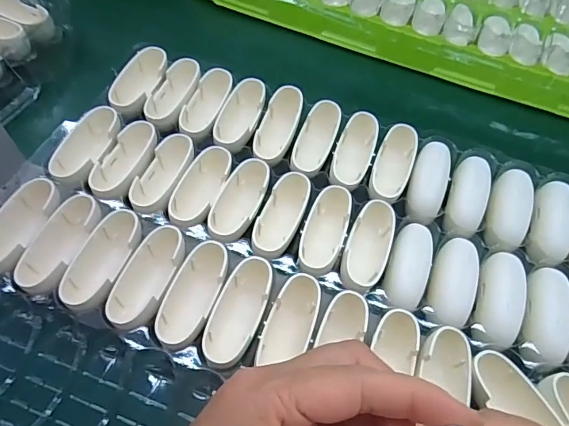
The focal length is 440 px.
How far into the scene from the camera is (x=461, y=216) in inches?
12.65

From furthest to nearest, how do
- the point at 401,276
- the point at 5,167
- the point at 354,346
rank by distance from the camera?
the point at 5,167, the point at 401,276, the point at 354,346

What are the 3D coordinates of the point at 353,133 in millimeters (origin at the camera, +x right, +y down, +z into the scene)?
(58, -66, 369)

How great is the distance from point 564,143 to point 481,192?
17.1 cm

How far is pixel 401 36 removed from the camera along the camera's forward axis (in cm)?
40.8

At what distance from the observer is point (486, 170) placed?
0.337 metres

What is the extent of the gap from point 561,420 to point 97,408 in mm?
252

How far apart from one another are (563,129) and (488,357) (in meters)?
0.276

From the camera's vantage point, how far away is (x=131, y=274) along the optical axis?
0.283 meters

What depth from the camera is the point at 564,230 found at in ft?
1.042

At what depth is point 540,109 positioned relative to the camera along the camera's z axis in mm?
415

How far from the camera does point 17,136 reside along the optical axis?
0.378 metres

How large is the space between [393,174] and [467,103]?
0.159m

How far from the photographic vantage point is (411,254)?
293 millimetres

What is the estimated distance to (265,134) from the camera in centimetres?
35.5

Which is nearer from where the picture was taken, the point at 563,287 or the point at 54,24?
the point at 563,287

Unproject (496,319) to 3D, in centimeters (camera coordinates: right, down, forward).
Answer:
(13.2, 6.6, 27.5)

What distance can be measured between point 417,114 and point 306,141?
5.90 inches

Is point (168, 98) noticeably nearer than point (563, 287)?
No

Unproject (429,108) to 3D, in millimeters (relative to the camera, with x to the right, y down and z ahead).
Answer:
(146, -106, 448)

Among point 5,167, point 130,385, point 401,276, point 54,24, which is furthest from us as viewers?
point 54,24

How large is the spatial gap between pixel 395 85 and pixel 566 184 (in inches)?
7.19

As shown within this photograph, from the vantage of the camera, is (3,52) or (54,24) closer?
(3,52)
